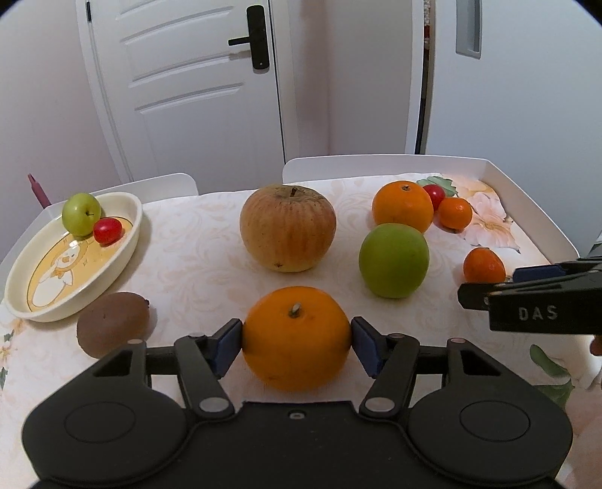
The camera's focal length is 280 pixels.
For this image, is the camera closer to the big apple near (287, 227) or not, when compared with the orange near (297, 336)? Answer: No
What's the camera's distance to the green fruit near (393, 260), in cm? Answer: I'd say 18.2 centimeters.
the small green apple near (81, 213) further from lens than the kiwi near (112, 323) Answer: Yes
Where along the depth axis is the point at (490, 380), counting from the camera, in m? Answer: It's 0.061 meters away.
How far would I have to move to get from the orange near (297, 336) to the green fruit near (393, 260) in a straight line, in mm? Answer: It's about 92 millimeters.
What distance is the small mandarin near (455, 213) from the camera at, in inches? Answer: Looks like 9.6 inches.
